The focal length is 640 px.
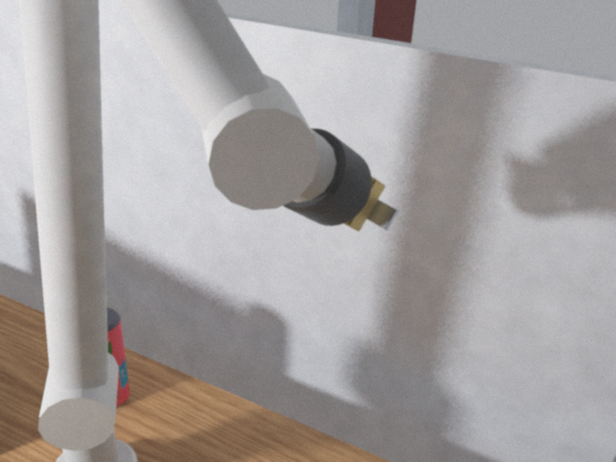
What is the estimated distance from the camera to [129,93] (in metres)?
0.930

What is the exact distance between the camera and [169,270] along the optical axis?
1056 millimetres

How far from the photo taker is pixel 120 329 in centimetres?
81.1

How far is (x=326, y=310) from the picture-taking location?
934 millimetres

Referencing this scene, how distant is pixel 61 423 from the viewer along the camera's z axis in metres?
0.635

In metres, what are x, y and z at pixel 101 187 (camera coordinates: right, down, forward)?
(-0.179, -0.038, 0.556)

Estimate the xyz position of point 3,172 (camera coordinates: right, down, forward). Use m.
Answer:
(-0.545, -0.105, 1.151)

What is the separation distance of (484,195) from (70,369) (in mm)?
483

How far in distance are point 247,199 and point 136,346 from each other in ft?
2.758

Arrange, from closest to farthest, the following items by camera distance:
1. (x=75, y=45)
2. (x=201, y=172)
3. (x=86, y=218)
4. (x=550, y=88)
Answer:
(x=75, y=45) < (x=86, y=218) < (x=550, y=88) < (x=201, y=172)

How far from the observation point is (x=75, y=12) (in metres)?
0.467

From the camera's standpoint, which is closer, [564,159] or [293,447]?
[564,159]

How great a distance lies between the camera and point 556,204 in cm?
70.8

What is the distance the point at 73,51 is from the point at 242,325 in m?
0.625

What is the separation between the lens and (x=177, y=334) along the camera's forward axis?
3.671 ft

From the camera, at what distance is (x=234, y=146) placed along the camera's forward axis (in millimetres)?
411

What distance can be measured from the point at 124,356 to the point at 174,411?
9.9 cm

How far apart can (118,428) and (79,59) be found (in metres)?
0.516

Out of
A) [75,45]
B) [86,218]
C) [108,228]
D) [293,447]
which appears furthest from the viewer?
[108,228]

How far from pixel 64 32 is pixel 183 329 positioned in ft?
2.333

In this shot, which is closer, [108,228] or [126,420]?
[126,420]

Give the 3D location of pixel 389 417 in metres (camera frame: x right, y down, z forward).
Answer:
(0.122, 0.281, 0.967)
